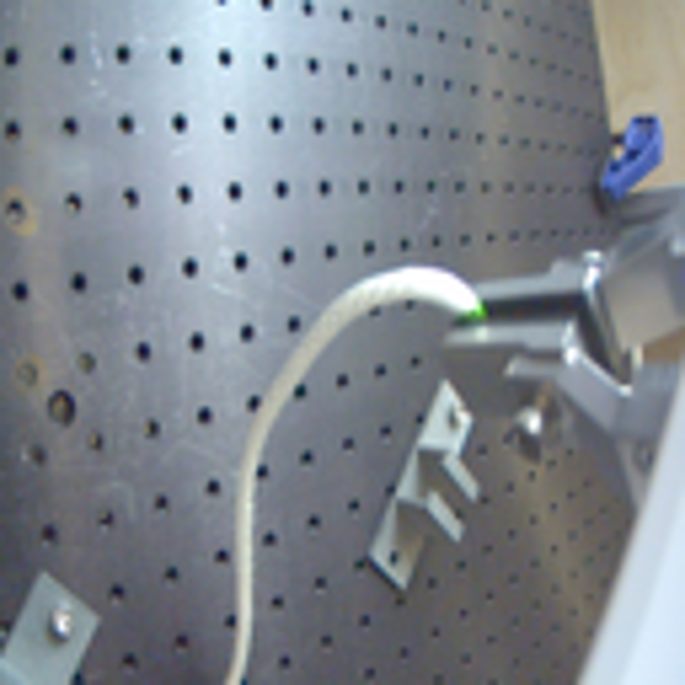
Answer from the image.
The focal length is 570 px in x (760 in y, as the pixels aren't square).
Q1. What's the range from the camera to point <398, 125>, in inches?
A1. 12.1 in.

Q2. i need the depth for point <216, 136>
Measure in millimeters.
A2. 245 mm.

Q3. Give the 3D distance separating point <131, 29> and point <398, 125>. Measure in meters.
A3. 0.152 m.

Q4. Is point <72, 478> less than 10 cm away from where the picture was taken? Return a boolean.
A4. False

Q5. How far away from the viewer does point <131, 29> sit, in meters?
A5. 0.221 m.

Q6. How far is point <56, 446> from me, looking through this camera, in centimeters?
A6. 20.3 cm.

